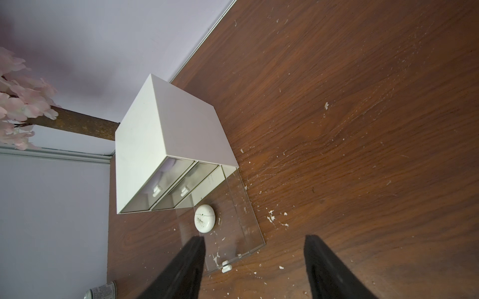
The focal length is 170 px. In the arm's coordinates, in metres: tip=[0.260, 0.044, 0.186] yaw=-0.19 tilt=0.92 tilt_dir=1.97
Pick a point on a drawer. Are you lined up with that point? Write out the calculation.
Drawer: pixel (240, 233)
Where the gripper would land, going straight down: (323, 218)
Error right in the picture ≈ -0.142 m
Error up in the picture ≈ -0.033 m
Picture right, in the arm's axes = (cos(yaw), sin(yaw)) = (cos(-0.19), sin(-0.19)) = (0.982, -0.189)
Picture up, in the arm's axes = (-sin(yaw), cos(yaw)) = (0.189, 0.982)
Move = error right × picture right + error up × picture up = -0.142 × (0.982, -0.189) + (-0.033) × (0.189, 0.982) = (-0.146, -0.006) m
New position = tip + move = (0.260, 0.044) + (-0.146, -0.006) = (0.114, 0.038) m
Distance to move = √((-0.146)² + (-0.006)²) = 0.146 m
Lined up (within 0.02 m)? 0.146 ≥ 0.02, so no
